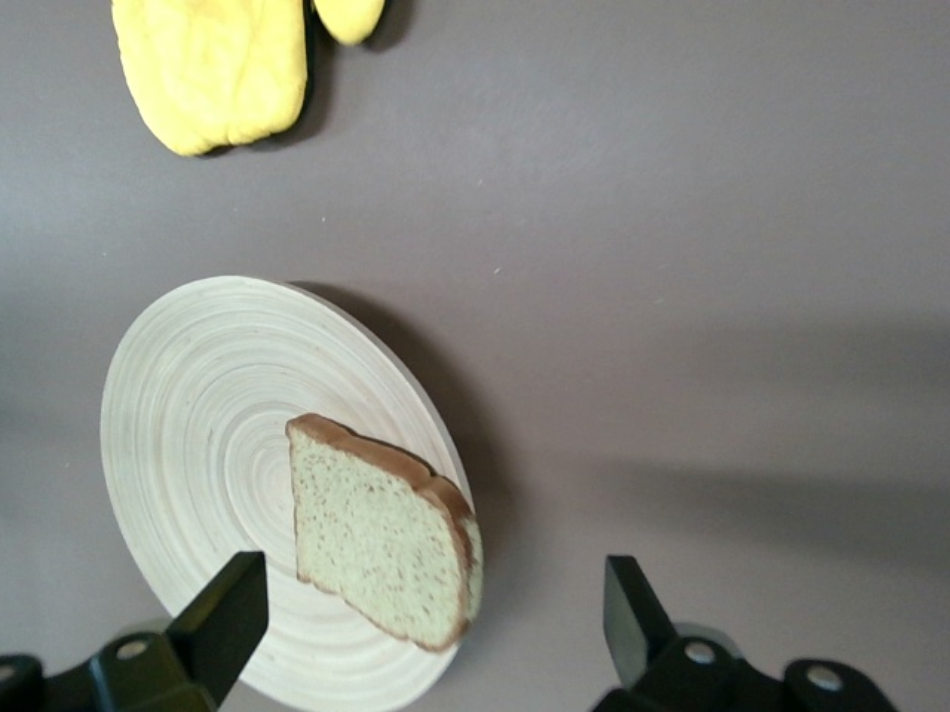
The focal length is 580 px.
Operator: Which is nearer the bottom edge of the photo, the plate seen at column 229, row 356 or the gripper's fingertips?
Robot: The gripper's fingertips are closer to the bottom edge than the plate seen at column 229, row 356.
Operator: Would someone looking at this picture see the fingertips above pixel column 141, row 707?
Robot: Yep.
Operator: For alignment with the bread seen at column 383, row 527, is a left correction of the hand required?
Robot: yep
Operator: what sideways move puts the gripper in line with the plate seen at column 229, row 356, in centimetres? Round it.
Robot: I'd say 15 cm to the left.
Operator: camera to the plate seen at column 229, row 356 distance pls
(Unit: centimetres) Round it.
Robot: 37 cm.
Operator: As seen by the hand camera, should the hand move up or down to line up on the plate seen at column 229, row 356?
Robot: It's up.
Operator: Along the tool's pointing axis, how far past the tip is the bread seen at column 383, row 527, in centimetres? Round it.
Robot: Roughly 15 cm ahead of the tips.
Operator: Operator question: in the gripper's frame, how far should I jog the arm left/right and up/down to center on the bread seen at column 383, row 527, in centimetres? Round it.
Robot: Go 4 cm to the left and 5 cm down.
